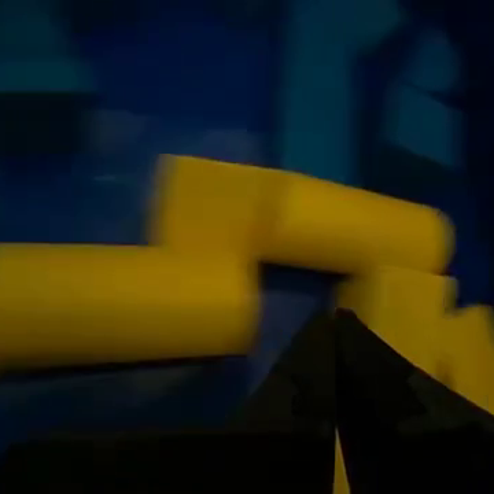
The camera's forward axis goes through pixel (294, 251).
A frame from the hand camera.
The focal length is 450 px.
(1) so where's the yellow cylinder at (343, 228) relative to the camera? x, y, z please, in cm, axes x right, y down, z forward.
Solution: 1.5, -0.7, 13.5
